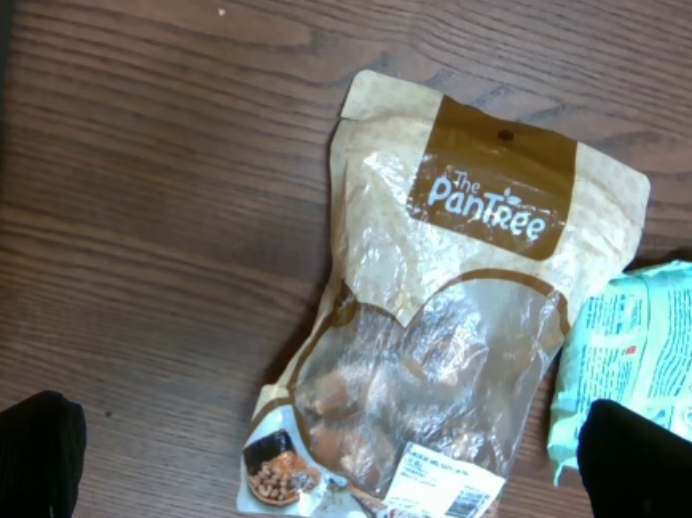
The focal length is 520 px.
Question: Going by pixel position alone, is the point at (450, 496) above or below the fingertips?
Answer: Below

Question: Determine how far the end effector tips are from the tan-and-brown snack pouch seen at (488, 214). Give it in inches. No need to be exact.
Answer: Approximately 6 in

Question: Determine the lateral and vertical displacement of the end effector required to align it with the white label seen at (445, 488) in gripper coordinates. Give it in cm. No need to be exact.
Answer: 6 cm right / 14 cm down

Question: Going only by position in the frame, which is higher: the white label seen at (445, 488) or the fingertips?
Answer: The fingertips

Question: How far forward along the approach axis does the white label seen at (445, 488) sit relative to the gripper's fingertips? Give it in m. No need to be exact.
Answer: Approximately 0.10 m

